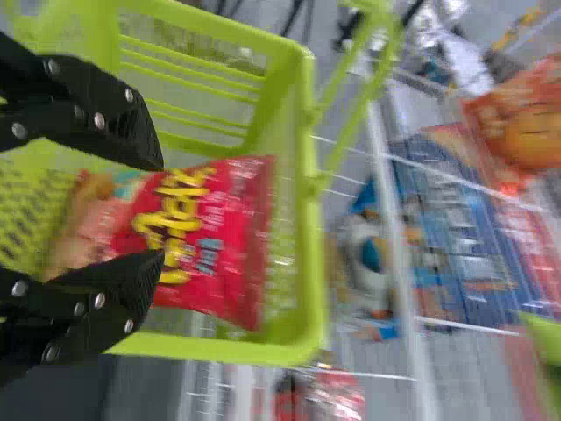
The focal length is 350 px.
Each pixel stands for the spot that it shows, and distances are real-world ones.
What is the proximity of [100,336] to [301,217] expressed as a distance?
18.3 centimetres

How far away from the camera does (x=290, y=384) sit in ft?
1.842

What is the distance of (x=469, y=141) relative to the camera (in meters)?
0.450

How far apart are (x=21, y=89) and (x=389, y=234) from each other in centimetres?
25.3

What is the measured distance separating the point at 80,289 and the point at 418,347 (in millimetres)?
211

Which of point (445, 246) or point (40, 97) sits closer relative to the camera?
point (40, 97)

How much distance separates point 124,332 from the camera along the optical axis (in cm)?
14.3

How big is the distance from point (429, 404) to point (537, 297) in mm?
255

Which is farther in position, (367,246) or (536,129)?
(367,246)

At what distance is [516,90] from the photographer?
0.403m

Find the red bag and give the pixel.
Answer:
(207, 241)

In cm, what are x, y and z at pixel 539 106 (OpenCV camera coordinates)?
(28.1, -11.2, 37.6)

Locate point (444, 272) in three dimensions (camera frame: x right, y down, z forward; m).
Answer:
(0.189, 0.076, 0.406)

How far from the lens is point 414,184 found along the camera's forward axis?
464 millimetres

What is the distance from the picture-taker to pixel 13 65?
105 millimetres

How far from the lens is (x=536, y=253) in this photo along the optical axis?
0.404 m

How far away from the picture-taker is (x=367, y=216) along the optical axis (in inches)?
20.06

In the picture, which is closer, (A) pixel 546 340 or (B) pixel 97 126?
(B) pixel 97 126
